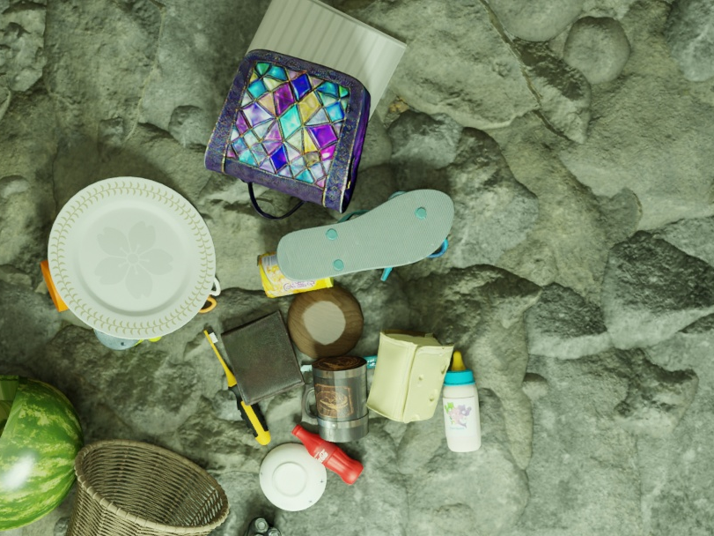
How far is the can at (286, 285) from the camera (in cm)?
118.7
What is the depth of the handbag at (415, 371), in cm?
115.0
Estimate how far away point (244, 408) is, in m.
1.212
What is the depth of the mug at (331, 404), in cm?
118.7
